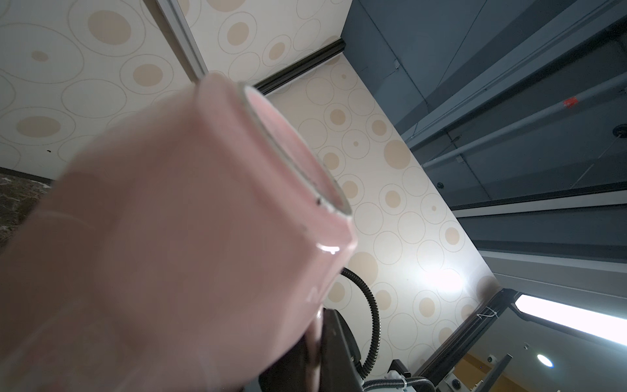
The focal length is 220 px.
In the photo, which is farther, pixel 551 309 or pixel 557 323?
pixel 551 309

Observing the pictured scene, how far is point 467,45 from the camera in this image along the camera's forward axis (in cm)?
206.7

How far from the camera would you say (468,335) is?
703mm

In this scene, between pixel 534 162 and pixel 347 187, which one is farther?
pixel 534 162

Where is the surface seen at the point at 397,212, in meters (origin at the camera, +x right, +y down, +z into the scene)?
(0.301, 0.052, 0.759)

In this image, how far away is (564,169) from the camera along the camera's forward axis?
6.117 ft

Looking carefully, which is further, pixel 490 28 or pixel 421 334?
pixel 490 28

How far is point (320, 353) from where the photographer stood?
0.073m

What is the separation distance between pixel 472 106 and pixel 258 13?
2267 mm

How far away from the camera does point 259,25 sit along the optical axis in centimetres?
55.3

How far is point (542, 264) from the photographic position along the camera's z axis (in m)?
1.877

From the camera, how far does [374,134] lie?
0.791m

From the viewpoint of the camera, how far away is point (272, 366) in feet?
0.211

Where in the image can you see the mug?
(170, 237)

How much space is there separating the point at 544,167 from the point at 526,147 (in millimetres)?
215

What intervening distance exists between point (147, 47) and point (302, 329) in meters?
0.578

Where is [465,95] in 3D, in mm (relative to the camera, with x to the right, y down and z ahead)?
(1430, -872, 2022)

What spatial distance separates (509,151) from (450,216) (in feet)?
6.754
